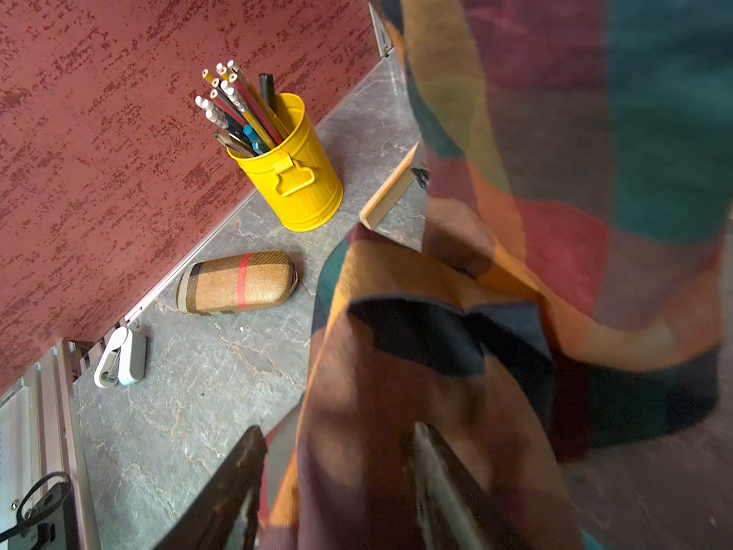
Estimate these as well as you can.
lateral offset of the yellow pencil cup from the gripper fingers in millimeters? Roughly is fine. left by 46 millimeters
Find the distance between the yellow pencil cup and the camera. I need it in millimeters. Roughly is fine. 319 millimeters
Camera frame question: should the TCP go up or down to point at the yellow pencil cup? up
